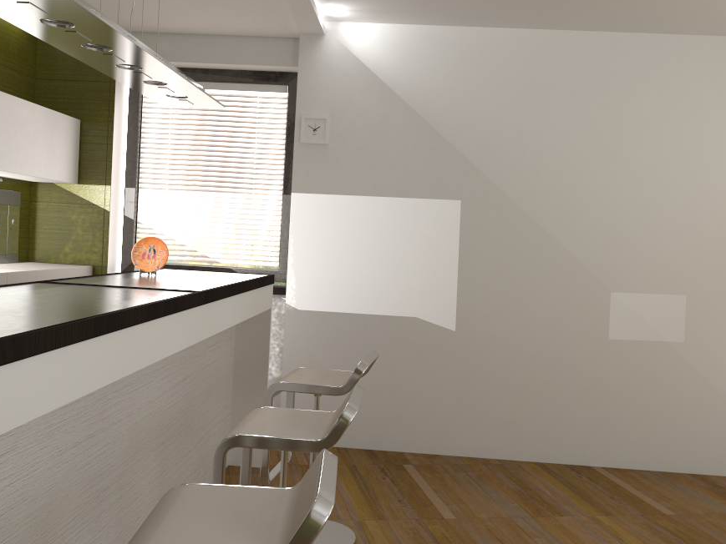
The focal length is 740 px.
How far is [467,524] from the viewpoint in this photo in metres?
3.65

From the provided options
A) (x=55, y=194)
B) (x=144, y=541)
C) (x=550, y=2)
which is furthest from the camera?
(x=55, y=194)

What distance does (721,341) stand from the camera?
4658 mm

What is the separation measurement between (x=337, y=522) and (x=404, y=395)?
4.55 feet

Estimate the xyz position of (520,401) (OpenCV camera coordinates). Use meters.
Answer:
(1.01, 0.83, 4.76)

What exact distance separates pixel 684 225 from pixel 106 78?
3.89m

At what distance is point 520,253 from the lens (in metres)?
4.72

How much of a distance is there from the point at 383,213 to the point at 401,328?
2.47 ft

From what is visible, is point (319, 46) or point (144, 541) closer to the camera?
point (144, 541)

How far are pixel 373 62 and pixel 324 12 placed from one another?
43cm

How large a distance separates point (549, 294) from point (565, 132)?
1035mm

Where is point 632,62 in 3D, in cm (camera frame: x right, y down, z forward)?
(168, -131, 463)

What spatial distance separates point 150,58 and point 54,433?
1370 millimetres

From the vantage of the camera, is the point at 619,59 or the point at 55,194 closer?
the point at 619,59

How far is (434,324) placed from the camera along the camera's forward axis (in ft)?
15.7

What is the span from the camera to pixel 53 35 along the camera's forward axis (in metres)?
2.44

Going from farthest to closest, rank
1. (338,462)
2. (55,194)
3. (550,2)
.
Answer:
(55,194) > (338,462) > (550,2)

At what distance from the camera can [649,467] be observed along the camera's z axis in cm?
472

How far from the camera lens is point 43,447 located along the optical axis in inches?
82.3

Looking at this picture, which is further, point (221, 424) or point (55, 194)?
point (55, 194)

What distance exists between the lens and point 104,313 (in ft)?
6.49

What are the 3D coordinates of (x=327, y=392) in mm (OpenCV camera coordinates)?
(-148, 509, 3133)

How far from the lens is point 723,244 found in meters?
4.63
